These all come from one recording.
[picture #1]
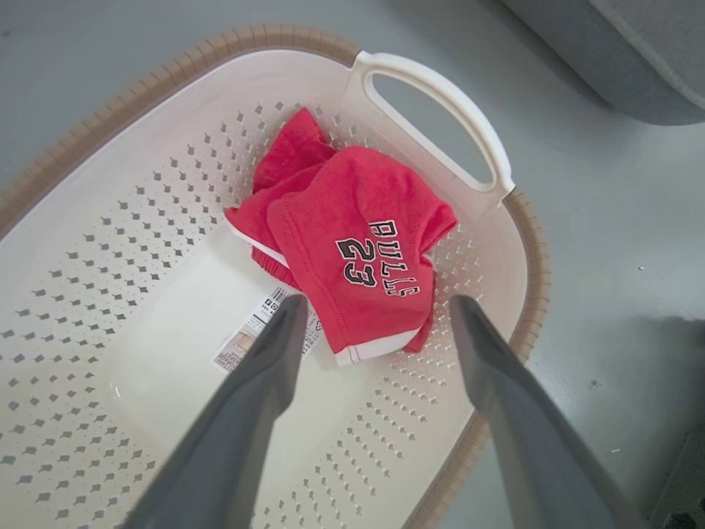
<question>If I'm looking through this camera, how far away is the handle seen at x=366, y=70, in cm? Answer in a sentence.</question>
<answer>In this image, the depth of the handle seen at x=366, y=70 is roughly 18.6 centimeters.</answer>
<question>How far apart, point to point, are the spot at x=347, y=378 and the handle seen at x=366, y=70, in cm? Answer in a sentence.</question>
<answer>The distance from the spot at x=347, y=378 to the handle seen at x=366, y=70 is 22.7 centimeters.</answer>
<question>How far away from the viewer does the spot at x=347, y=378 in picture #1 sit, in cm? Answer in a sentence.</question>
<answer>The camera sees the spot at x=347, y=378 in picture #1 at a depth of 30.1 centimeters.</answer>
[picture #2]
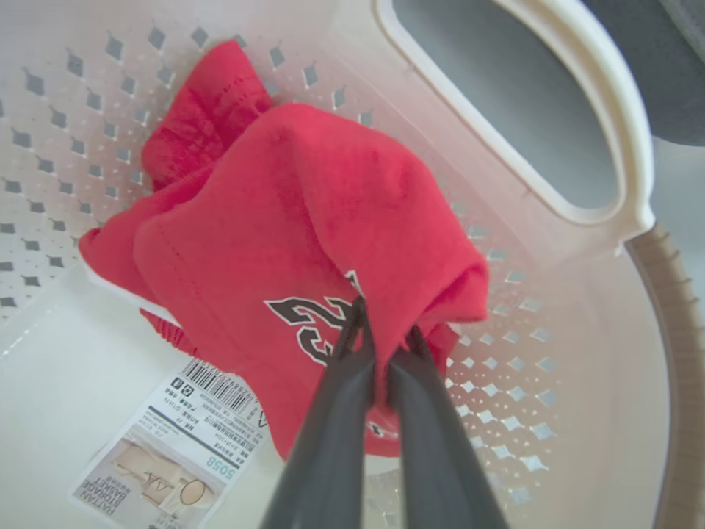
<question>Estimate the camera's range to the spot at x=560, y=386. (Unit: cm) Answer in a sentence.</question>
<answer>Looking through the camera, the spot at x=560, y=386 is about 11.9 centimeters away.</answer>
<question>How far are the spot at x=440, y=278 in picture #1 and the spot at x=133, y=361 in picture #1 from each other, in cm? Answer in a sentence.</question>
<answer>The Euclidean distance from the spot at x=440, y=278 in picture #1 to the spot at x=133, y=361 in picture #1 measures 23.8 centimeters.</answer>
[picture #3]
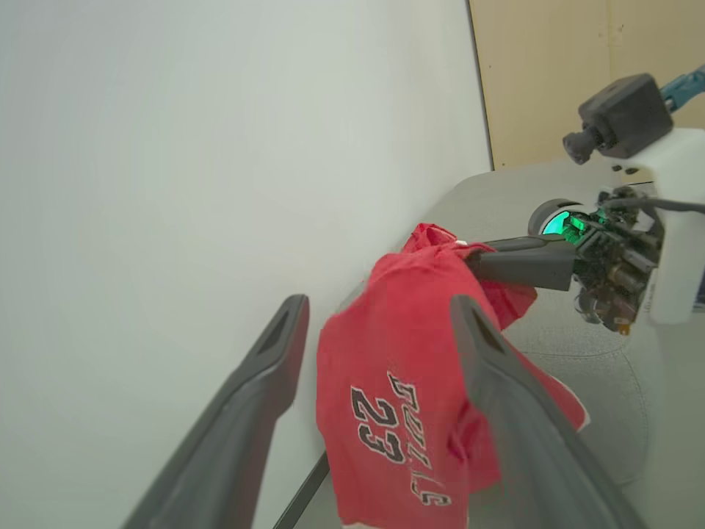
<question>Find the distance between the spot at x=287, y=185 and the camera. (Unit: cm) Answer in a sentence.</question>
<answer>From the viewpoint of this photo, the spot at x=287, y=185 is 68.1 centimeters away.</answer>
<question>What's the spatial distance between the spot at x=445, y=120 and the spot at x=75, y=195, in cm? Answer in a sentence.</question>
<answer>The Euclidean distance from the spot at x=445, y=120 to the spot at x=75, y=195 measures 115.0 centimeters.</answer>
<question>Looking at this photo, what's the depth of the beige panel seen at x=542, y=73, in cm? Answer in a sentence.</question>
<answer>From where the picture was taken, the beige panel seen at x=542, y=73 is about 131.5 centimeters away.</answer>
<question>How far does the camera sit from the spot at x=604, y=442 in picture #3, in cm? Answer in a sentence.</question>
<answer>The spot at x=604, y=442 in picture #3 appears at a camera distance of 43.2 centimeters.</answer>
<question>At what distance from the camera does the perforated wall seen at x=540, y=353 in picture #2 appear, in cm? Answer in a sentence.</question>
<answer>The depth at the perforated wall seen at x=540, y=353 in picture #2 is 12.6 centimeters.</answer>
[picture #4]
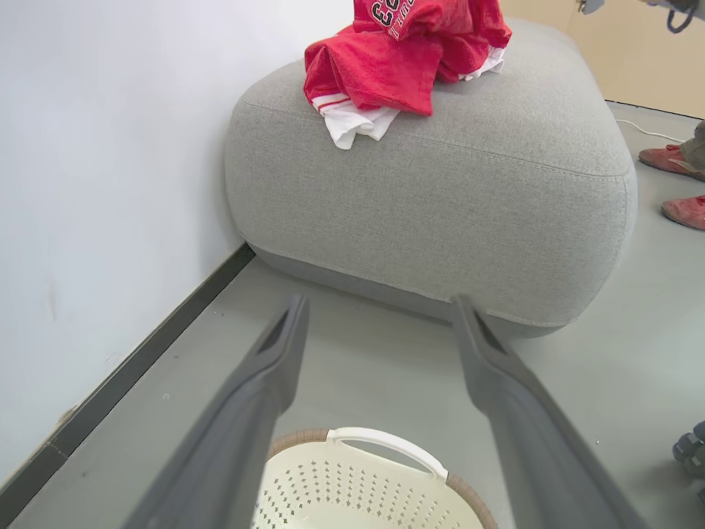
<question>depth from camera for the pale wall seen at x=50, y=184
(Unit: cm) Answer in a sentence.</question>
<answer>The range from the camera to the pale wall seen at x=50, y=184 is 35.8 centimeters.</answer>
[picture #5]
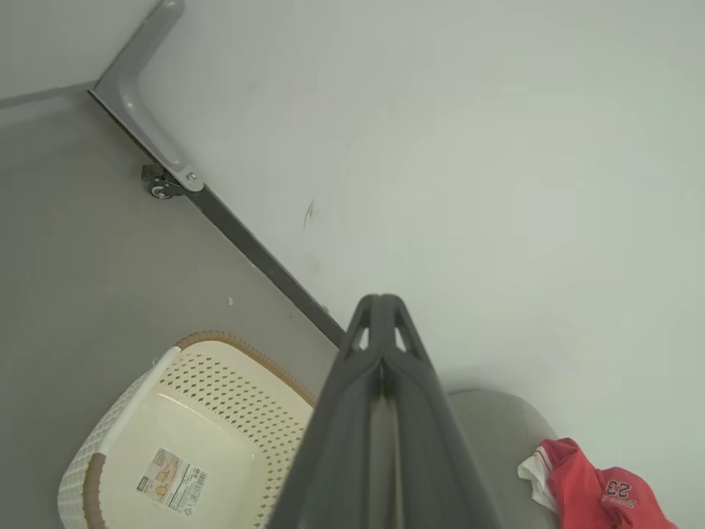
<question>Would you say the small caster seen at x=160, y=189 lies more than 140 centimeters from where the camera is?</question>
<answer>no</answer>
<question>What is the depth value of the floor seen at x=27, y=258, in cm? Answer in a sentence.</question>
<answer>Seen from the camera, the floor seen at x=27, y=258 lies at a depth of 44.0 centimeters.</answer>
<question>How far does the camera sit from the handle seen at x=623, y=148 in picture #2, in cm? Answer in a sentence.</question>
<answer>The distance between the lens and the handle seen at x=623, y=148 in picture #2 is 8.2 centimeters.</answer>
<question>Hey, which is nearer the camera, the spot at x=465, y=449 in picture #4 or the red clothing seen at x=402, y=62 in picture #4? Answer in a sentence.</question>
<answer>In the comparison between the spot at x=465, y=449 in picture #4 and the red clothing seen at x=402, y=62 in picture #4, the closer to the camera is the red clothing seen at x=402, y=62 in picture #4.</answer>
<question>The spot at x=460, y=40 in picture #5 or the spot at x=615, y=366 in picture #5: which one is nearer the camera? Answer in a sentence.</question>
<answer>Comparing the spot at x=460, y=40 in picture #5 and the spot at x=615, y=366 in picture #5, the smaller distance from the camera belongs to the spot at x=460, y=40 in picture #5.</answer>
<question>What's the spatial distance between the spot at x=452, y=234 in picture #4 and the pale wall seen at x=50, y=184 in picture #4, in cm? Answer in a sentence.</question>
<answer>A string stretched from the spot at x=452, y=234 in picture #4 to the pale wall seen at x=50, y=184 in picture #4 would measure 42.1 centimeters.</answer>
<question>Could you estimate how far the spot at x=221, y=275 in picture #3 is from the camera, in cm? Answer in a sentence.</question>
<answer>The camera is separated from the spot at x=221, y=275 in picture #3 by 58.1 centimeters.</answer>
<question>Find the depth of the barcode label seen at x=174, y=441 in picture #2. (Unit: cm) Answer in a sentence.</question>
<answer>The camera sees the barcode label seen at x=174, y=441 in picture #2 at a depth of 18.8 centimeters.</answer>
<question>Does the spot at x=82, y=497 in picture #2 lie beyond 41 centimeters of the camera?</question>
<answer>no</answer>
